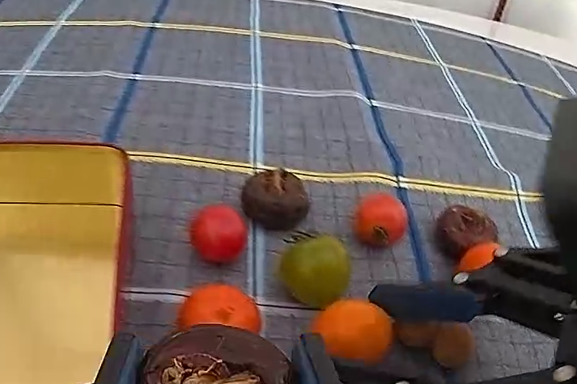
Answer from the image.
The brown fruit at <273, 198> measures four centimetres across.
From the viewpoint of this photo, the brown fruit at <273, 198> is twenty-nine centimetres away.
